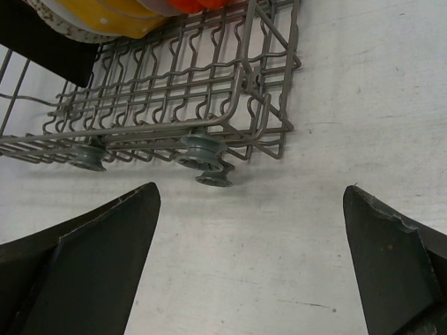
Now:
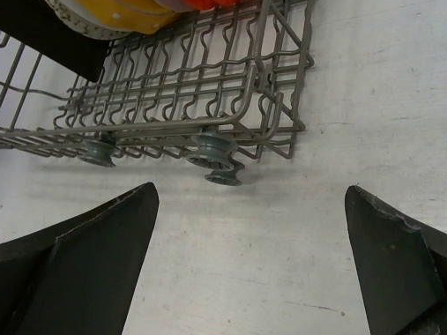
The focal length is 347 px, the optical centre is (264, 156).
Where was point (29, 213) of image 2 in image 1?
[19, 221]
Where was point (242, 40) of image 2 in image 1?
[231, 43]
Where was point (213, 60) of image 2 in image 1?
[202, 63]
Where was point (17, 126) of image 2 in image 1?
[5, 133]
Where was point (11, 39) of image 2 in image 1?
out of view
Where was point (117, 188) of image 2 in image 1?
[109, 192]
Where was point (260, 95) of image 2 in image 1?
[249, 97]
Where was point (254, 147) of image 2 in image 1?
[244, 148]
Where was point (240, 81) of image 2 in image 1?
[229, 83]
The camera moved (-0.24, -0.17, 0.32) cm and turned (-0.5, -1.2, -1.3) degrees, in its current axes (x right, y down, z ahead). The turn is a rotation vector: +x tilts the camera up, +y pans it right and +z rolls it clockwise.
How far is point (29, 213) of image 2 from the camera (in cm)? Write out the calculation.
Match in image 1: (19, 221)
Lens distortion: small
Without the rotation = (19, 221) rotated by (0.5, 1.2, 1.3) degrees = (29, 212)
Shift in y = 212 − 213 = -1 px, too small to triangulate
Depth by eye ≈ 45.3 cm
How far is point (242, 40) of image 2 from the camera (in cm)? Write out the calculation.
Match in image 1: (231, 43)
Lens distortion: small
Without the rotation = (231, 43) rotated by (0.5, 1.2, 1.3) degrees = (241, 39)
Shift in x = 241 − 242 = -1 px, too small to triangulate
Depth by eye ≈ 34.4 cm
